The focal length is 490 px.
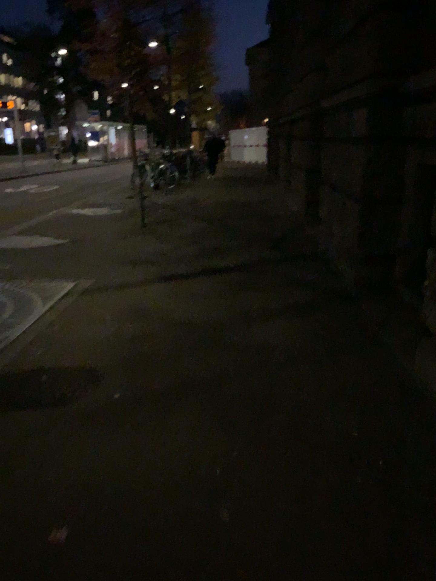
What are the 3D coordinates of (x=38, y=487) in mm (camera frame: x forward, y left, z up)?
(1935, 710, -811)

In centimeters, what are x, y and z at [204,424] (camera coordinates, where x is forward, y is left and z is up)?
(238, 6, -69)

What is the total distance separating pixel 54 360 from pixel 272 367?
54.8 inches

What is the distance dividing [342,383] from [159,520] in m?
1.39

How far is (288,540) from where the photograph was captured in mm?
1676

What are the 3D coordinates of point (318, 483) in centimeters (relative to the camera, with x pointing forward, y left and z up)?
(196, -41, -80)

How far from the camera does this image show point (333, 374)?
2879 millimetres

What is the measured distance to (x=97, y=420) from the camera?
242 cm

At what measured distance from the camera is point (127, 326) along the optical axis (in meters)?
3.67

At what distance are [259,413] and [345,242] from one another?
97.6 inches

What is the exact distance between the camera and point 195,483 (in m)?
1.97

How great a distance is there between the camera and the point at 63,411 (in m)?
2.51

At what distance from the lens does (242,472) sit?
6.66 ft

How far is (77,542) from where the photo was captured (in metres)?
1.67

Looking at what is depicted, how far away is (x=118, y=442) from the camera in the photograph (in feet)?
7.32

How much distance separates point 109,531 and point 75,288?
330cm

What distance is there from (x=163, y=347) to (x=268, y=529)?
67.3 inches
